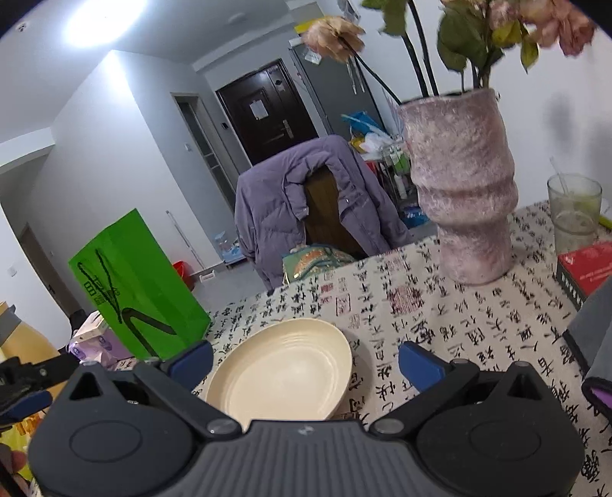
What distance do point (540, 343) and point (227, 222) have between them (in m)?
3.413

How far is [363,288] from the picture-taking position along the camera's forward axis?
0.450 m

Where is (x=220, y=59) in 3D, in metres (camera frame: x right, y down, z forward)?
(-1.413, -3.544, 3.479)

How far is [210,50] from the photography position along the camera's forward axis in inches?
125.15

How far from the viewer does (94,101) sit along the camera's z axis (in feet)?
6.404

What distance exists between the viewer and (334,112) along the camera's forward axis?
249.5 centimetres

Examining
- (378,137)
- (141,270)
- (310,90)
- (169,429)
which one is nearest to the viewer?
(169,429)

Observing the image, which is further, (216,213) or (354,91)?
(216,213)

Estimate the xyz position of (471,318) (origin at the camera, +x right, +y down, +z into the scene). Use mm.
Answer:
(201, 51, 304)

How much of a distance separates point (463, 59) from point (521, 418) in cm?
30.3

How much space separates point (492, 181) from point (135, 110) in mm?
3031

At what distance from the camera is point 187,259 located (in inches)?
115.33

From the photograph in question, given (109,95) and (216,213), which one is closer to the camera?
(109,95)

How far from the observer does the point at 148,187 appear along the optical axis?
2500mm

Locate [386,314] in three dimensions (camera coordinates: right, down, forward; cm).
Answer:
(10.8, 5.2, 37.6)

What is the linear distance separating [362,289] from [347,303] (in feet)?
0.113

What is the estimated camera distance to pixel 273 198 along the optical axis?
1041 millimetres

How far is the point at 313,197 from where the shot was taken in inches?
40.25

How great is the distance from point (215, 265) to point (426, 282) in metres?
2.816

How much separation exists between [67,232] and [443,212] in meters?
4.213

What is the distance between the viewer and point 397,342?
0.330 meters

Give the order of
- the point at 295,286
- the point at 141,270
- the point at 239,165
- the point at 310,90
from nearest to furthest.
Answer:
the point at 141,270 < the point at 295,286 < the point at 310,90 < the point at 239,165
